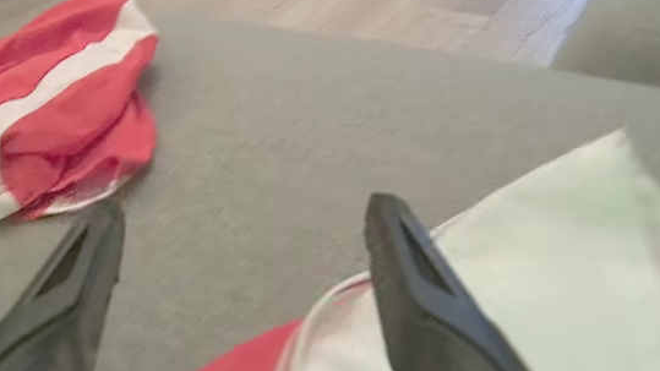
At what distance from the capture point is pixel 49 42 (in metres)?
0.413

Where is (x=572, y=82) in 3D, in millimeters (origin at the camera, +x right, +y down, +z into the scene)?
(137, -59, 368)

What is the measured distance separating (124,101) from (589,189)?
253 millimetres

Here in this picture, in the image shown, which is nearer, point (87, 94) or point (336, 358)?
point (336, 358)

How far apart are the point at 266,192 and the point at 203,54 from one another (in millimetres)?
187

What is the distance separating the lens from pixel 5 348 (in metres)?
0.072

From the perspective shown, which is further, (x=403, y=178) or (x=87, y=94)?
(x=87, y=94)

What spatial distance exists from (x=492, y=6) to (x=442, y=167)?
3.469 ft

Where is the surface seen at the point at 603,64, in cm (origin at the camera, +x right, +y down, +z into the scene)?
(22.1, -10.0, 52.8)

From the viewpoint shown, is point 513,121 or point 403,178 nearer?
point 403,178

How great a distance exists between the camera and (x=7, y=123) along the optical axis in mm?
312

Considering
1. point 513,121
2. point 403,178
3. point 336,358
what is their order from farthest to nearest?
point 513,121
point 403,178
point 336,358

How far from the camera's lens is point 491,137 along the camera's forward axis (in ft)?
1.057

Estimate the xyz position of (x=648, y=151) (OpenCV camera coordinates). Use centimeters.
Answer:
(14.7, -1.6, 30.5)

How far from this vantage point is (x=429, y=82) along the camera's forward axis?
379 mm

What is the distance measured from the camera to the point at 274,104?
1.207 feet

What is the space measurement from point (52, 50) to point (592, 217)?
0.369 metres

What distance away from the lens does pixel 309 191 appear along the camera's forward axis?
296mm

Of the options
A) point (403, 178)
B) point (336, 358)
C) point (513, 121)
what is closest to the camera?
point (336, 358)

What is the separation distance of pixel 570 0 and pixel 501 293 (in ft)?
3.913

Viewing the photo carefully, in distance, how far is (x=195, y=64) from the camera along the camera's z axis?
42.9 cm

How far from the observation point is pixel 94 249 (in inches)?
3.57

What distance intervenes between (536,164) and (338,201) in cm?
9.5
